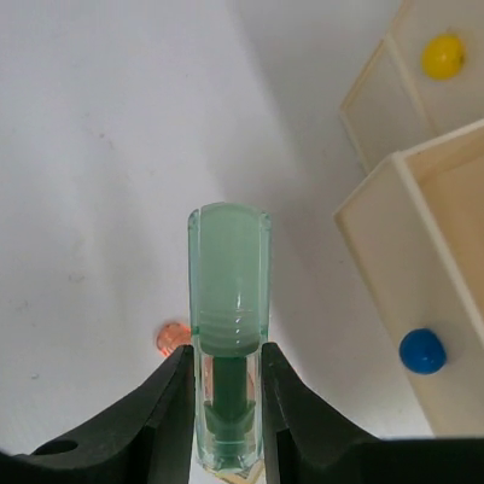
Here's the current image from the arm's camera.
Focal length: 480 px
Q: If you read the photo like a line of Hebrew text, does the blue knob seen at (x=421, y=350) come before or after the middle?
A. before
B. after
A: A
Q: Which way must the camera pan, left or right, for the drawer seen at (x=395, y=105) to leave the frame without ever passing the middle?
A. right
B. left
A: B
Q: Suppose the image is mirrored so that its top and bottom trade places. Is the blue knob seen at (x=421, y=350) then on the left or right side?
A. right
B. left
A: A
